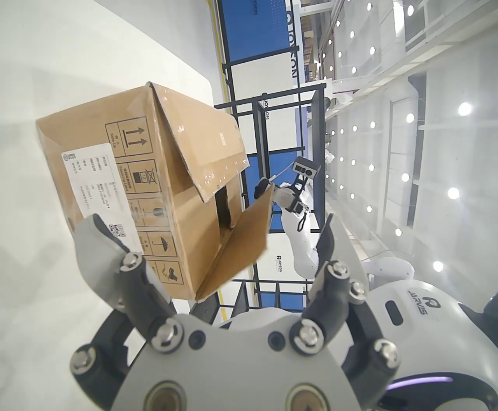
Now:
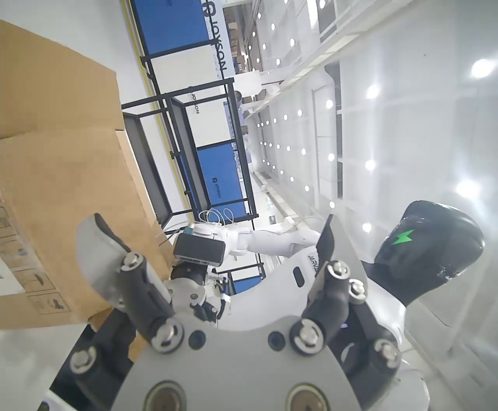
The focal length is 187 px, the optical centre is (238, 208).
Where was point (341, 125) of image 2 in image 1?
[422, 143]
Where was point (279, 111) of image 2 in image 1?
[348, 122]
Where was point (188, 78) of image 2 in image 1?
[263, 85]
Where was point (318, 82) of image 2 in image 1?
[399, 94]
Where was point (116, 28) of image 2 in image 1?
[203, 36]
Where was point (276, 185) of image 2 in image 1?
[333, 200]
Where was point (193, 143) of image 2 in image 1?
[266, 146]
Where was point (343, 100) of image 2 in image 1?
[427, 115]
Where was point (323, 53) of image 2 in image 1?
[409, 63]
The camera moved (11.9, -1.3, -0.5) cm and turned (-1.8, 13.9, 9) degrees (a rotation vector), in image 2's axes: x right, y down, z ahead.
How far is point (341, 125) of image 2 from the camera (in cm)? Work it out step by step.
Same point in image 1: (422, 143)
Lens distortion: too large to triangulate
Depth ~ 420.1 cm
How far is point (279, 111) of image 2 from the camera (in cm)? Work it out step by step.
Same point in image 1: (348, 122)
Lens distortion: small
Corrected for the turn = (348, 122) rotated by (1.8, -13.9, -9) degrees = (281, 112)
Parallax in x = 281 - 279 = 2 px, too small to triangulate
Depth ~ 581.4 cm
